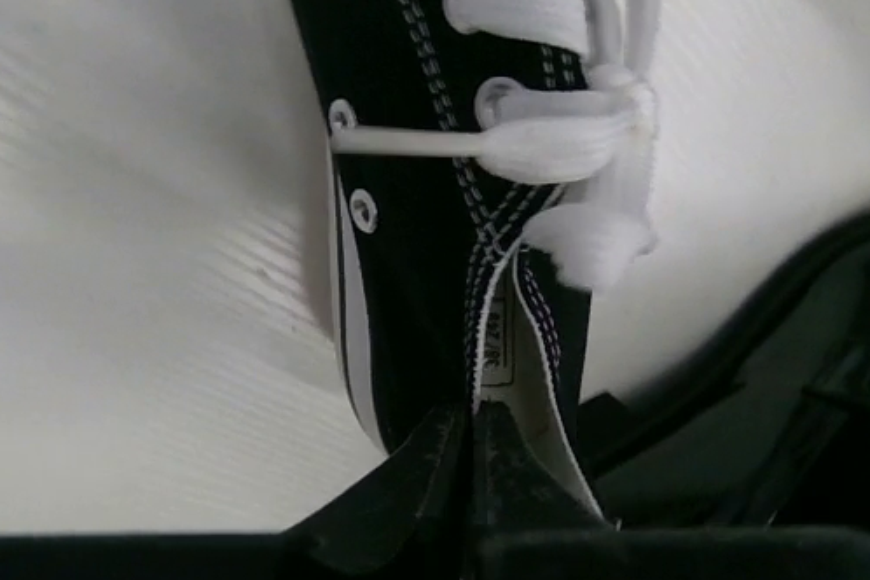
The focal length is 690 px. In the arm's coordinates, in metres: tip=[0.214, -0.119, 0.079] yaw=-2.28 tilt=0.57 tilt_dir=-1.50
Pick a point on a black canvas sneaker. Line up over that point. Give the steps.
Black canvas sneaker: at (477, 65)
Where the gripper would land: (447, 378)
Error right in the picture: about 0.010 m
Error up in the picture: about 0.069 m
Picture right, in the arm's axes = (cos(yaw), sin(yaw)) = (cos(-2.28), sin(-2.28)) = (-0.651, -0.759)
Picture up, in the arm's axes = (-sin(yaw), cos(yaw)) = (0.759, -0.651)
Move = error right * picture right + error up * picture up = 0.010 * (-0.651, -0.759) + 0.069 * (0.759, -0.651) = (0.046, -0.053) m
Target = tip + move = (0.214, -0.119) + (0.046, -0.053) = (0.260, -0.172) m
Length of the move = sqrt(0.046^2 + (-0.053)^2) = 0.070 m
Lined up before moving (within 0.02 m)? 0.070 >= 0.02, so no
